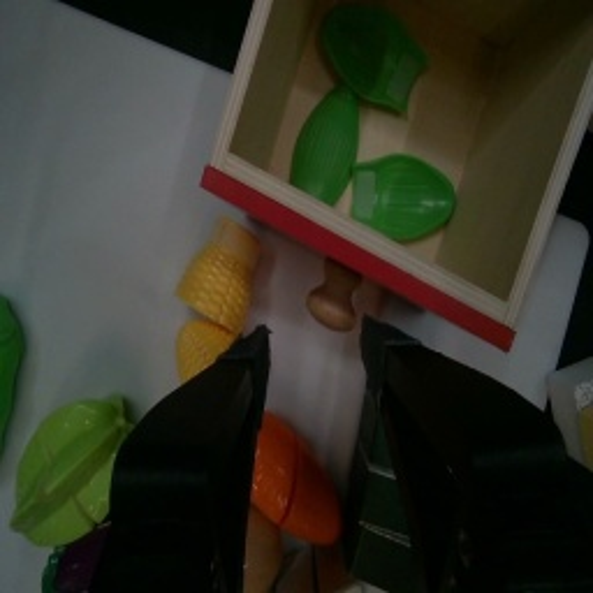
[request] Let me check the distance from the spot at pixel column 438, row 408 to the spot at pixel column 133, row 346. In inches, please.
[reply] 6.9 inches
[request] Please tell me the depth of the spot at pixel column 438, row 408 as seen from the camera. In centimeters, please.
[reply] 8.3 centimeters
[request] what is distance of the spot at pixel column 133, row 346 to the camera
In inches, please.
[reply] 8.0 inches
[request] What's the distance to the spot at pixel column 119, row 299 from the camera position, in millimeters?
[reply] 204 millimeters
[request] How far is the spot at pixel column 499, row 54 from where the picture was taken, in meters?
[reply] 0.193 meters
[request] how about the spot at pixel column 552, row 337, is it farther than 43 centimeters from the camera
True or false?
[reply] false
